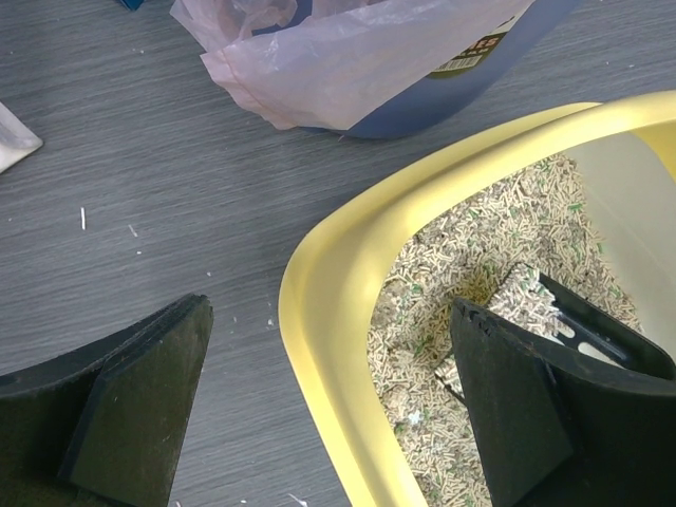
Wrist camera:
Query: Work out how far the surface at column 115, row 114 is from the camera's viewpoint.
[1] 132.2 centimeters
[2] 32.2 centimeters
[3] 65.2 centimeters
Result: 2
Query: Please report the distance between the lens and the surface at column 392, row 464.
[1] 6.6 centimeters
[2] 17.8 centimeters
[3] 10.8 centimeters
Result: 2
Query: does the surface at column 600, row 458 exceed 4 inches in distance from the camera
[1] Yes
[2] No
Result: 2
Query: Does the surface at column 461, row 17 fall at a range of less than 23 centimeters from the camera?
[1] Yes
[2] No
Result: 1
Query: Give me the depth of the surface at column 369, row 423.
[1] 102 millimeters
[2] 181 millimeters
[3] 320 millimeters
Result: 2
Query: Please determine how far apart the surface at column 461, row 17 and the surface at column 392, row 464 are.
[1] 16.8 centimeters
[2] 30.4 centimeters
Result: 1
